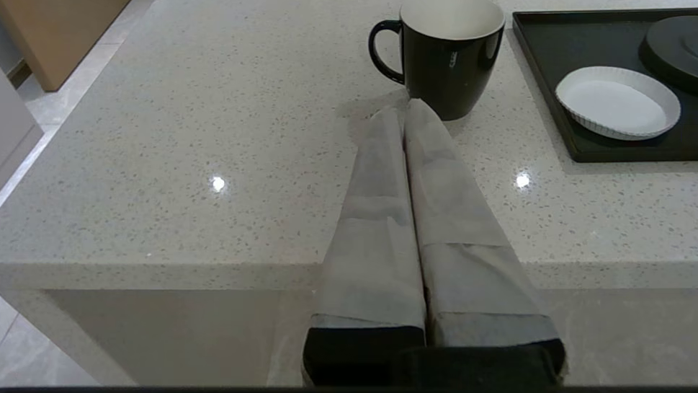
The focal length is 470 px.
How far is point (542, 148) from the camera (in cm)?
41.9
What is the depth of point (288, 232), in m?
0.360
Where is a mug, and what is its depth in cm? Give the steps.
Location: (450, 53)
Endpoints: (399, 11), (490, 76)
Apparent size = √((490 − 399)² + (76 − 11)²) = 112 px
Actual size ≈ 9.8 cm
Distance = focal length × actual size ÷ apparent size = 470 × 9.8 ÷ 112 = 41.1 cm
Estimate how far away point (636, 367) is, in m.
1.094
